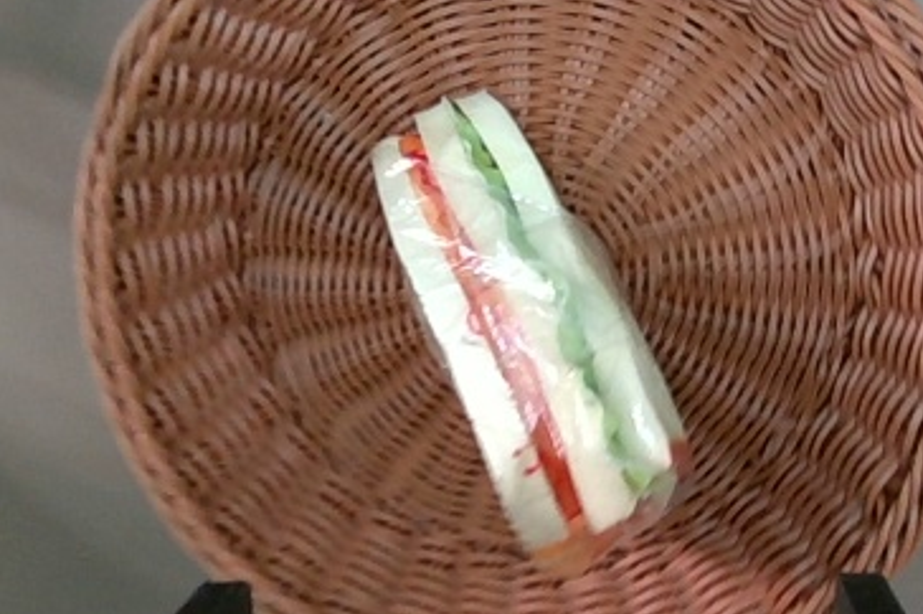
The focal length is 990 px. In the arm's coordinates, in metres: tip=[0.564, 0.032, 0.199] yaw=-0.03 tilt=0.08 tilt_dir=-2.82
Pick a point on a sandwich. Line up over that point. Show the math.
Sandwich: pixel (523, 328)
Spot straight below the gripper: (591, 354)
Offset right in the picture ≈ -0.020 m
Offset up in the picture ≈ 0.004 m
Picture right, in the arm's axes = (cos(yaw), sin(yaw)) = (cos(-0.03), sin(-0.03)) = (1.000, -0.030)
Picture up, in the arm's axes = (-sin(yaw), cos(yaw)) = (0.030, 1.000)
Move = offset right × picture right + offset up × picture up = -0.020 × (1.000, -0.030) + 0.004 × (0.030, 1.000) = (-0.020, 0.005) m
Goal = tip + move = (0.564, 0.032) + (-0.020, 0.005) = (0.544, 0.037) m
Length of the move = √((-0.020)² + 0.005²) = 0.021 m
Lined up already (within 0.02 m)? 0.021 ≥ 0.02, so no
